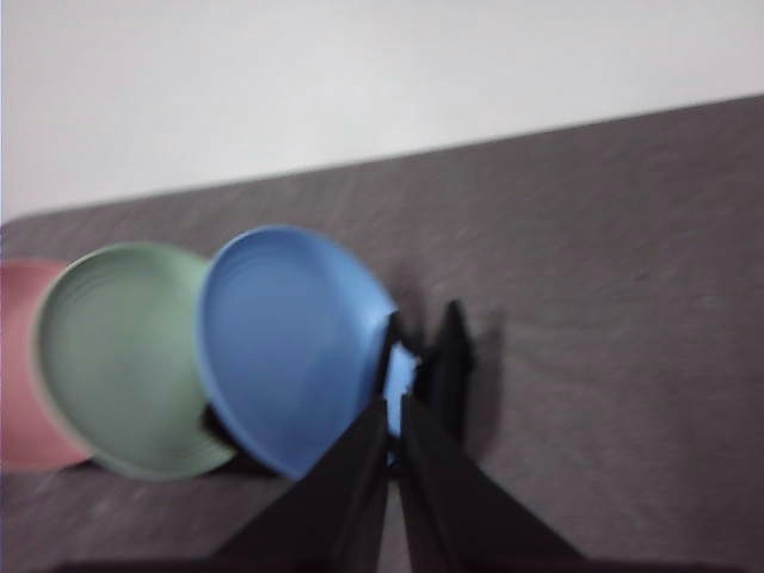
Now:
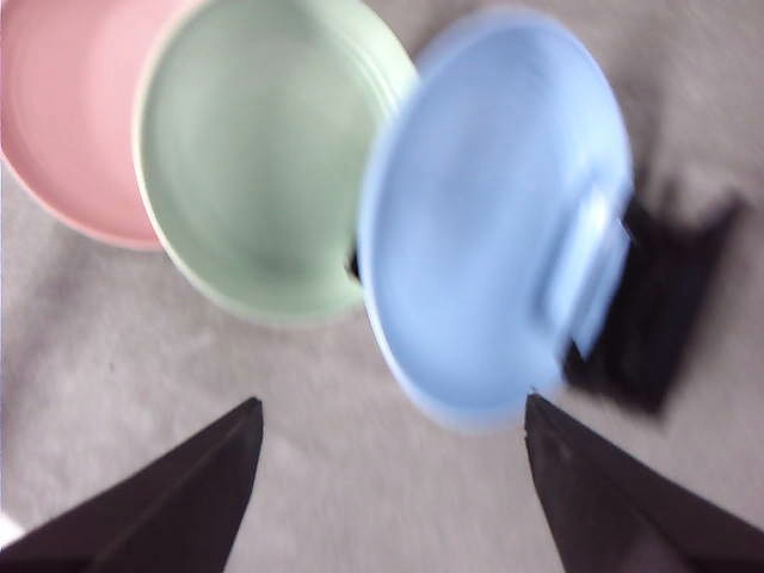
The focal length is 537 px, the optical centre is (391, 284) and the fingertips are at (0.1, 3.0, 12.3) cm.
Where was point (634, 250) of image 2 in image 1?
[420, 366]
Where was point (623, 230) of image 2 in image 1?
[406, 352]
